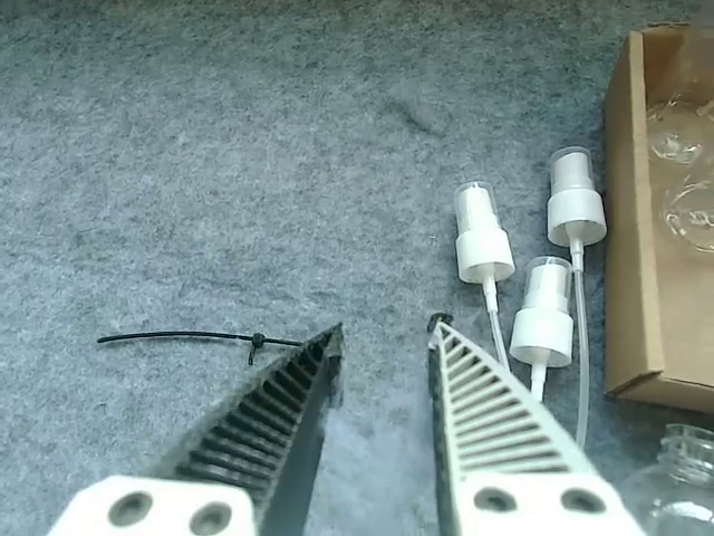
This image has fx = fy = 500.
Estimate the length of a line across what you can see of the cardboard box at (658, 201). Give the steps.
True span ~ 15.7 cm
Edges: (658, 27), (660, 403)
Apparent span = sqrt((660 - 658)**2 + (403 - 27)**2) = 376 px
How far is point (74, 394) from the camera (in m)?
0.224
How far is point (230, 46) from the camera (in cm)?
29.9
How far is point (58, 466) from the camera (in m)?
0.212
